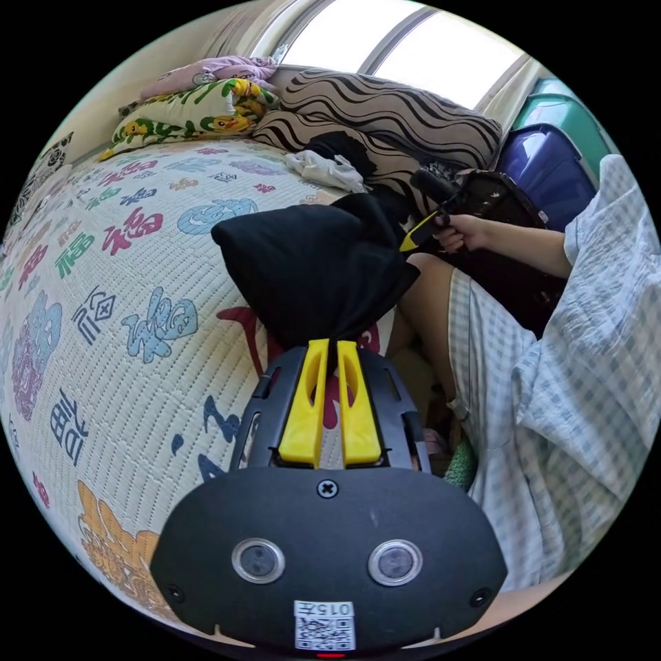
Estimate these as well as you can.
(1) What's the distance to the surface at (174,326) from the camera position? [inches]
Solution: 7.2 in
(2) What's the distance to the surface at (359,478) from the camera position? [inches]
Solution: 1.9 in
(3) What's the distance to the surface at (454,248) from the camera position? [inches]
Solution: 13.1 in
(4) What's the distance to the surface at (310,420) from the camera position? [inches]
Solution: 2.9 in
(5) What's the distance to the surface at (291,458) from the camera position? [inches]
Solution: 2.4 in
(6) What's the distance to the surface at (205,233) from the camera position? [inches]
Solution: 10.2 in
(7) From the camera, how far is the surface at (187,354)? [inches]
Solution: 7.0 in
